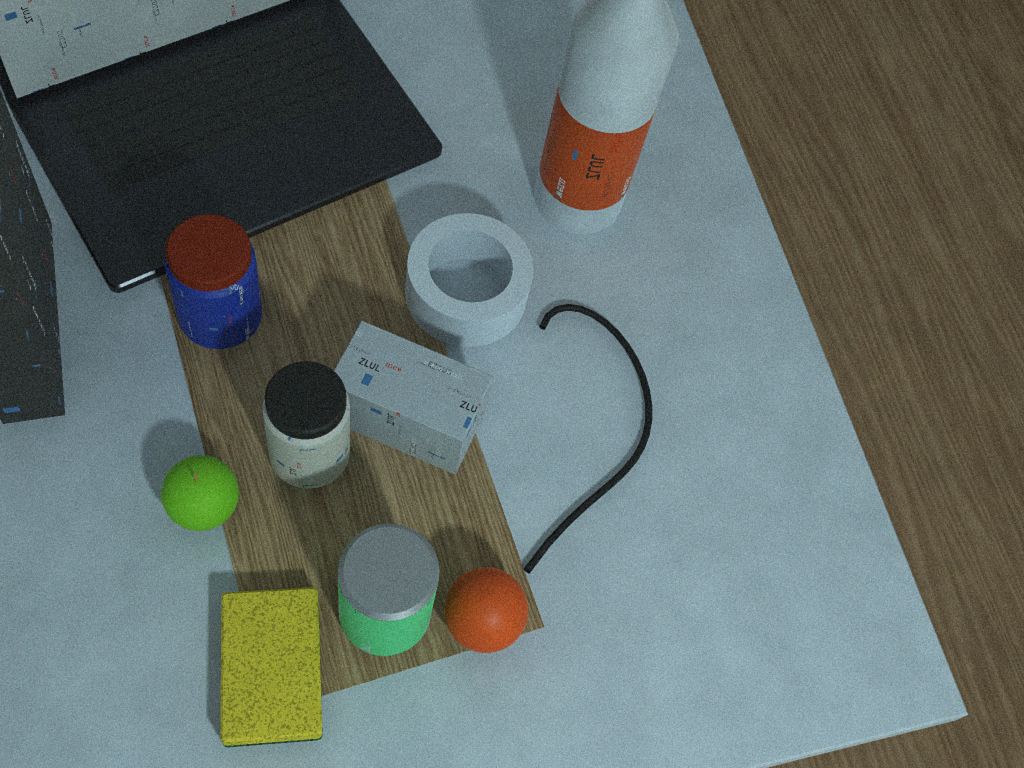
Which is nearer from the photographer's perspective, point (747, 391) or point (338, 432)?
point (338, 432)

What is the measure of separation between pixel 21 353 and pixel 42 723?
28.0 cm

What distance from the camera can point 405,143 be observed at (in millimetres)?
1177

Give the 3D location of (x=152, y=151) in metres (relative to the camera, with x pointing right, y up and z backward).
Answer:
(-0.339, 0.219, -1.135)

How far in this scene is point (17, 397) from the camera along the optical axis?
3.199 feet

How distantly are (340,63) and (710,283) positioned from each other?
0.43m

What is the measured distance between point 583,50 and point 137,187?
0.44 metres

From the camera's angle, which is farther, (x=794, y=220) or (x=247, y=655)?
(x=794, y=220)

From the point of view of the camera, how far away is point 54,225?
3.614ft

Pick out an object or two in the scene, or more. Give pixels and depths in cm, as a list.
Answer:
- laptop [200,115]: 116.2 cm
- jar [213,281]: 96.6 cm

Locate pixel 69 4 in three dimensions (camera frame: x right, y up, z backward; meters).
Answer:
(-0.401, 0.344, -1.090)

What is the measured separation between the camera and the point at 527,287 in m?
1.07

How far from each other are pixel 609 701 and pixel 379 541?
238 mm

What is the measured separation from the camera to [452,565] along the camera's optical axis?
1000 mm

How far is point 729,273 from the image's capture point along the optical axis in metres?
1.17

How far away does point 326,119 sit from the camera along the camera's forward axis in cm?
117.8

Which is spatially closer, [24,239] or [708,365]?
[24,239]

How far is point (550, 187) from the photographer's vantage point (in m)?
1.13
